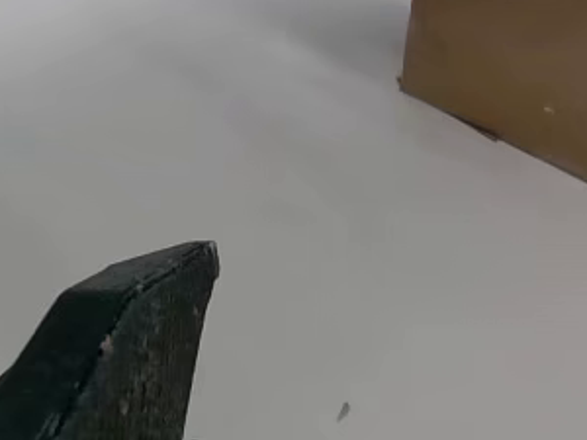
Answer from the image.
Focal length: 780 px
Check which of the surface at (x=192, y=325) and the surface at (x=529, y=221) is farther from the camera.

The farther one is the surface at (x=529, y=221).

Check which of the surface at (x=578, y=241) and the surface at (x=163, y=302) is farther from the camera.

The farther one is the surface at (x=578, y=241).

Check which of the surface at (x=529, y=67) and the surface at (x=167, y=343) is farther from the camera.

The farther one is the surface at (x=529, y=67).

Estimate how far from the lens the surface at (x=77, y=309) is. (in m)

It's roughly 0.078 m from the lens.

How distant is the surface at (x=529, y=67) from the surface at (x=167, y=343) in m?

Around 0.256 m.

